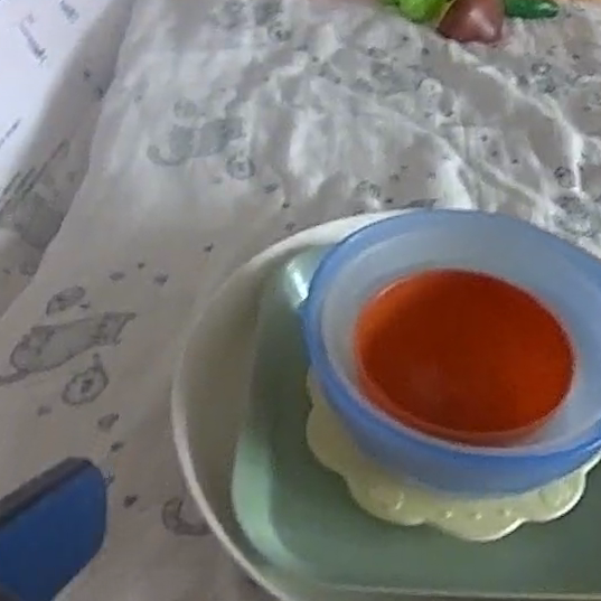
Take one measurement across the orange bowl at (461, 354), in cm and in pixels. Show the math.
True span: about 6.4 cm
Opposite edges: (355, 329), (572, 383)
Span in the image = sqrt((572 - 355)^2 + (383 - 329)^2) = 224 px
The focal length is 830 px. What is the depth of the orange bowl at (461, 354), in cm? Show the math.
Depth = focal length * true span / span in the image = 830 * 6.4 / 224 = 23.7 cm
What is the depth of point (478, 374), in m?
0.239
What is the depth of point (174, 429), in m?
0.237
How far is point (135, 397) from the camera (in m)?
0.269
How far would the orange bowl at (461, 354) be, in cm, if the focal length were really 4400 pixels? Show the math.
Depth = focal length * true span / span in the image = 4400 * 6.4 / 224 = 125.7 cm
